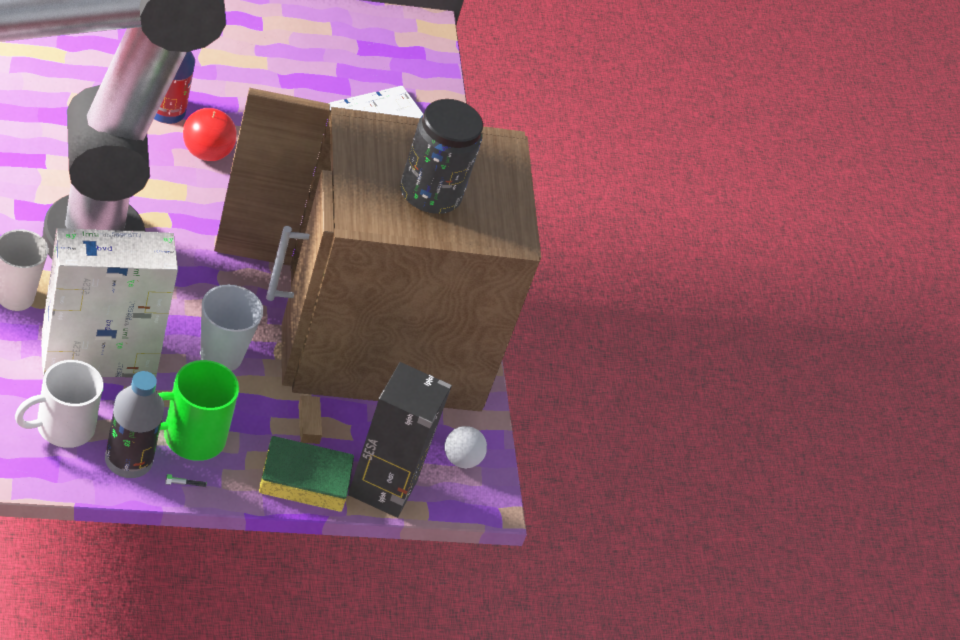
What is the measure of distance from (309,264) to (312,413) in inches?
8.64

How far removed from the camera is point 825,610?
3.85 meters

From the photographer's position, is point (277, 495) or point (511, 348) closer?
point (277, 495)

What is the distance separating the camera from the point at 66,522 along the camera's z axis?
3.59 meters

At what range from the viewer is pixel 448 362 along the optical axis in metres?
2.93

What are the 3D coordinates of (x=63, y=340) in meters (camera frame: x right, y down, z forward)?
(-0.543, 0.027, 2.829)

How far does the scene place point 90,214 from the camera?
2.95 m

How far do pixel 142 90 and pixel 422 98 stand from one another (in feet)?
2.35

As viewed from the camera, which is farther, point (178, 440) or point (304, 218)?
point (304, 218)

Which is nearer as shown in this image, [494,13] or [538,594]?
[538,594]

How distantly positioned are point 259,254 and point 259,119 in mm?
261

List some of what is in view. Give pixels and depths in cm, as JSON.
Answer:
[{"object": "box", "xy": [399, 439], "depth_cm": 275.6}, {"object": "cup", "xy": [20, 267], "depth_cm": 286.0}]

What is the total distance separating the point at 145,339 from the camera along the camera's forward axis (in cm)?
285.5

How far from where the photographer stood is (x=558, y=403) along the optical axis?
4019 millimetres

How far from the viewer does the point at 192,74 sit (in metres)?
3.20

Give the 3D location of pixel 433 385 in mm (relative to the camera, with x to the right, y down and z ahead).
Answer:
(-59, 83, 2753)

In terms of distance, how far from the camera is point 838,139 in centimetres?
471.6

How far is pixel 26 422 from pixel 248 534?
36.52 inches
